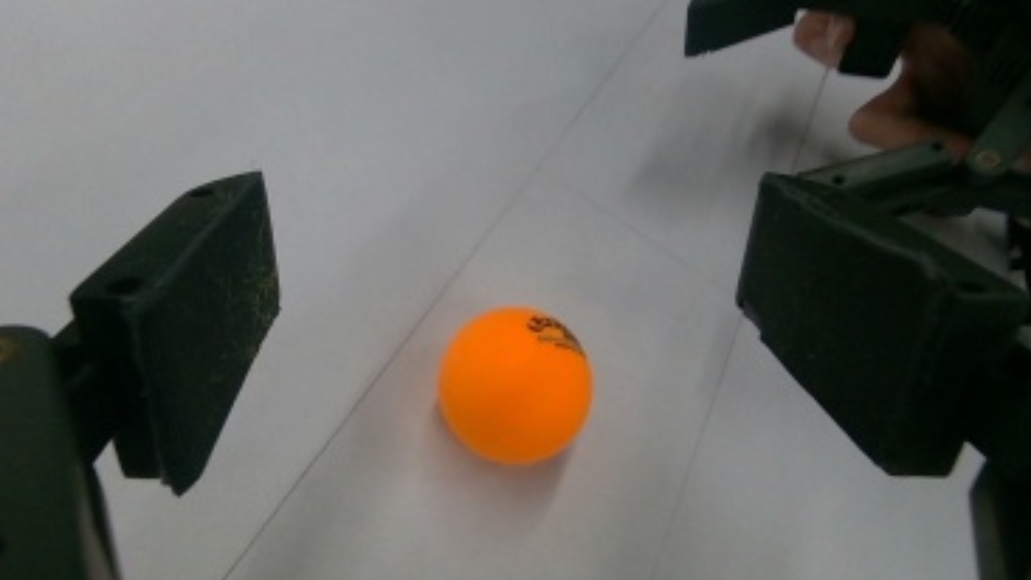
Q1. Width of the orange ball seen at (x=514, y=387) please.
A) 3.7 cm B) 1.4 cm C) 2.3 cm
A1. A)

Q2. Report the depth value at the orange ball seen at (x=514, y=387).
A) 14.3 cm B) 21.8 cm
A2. A)

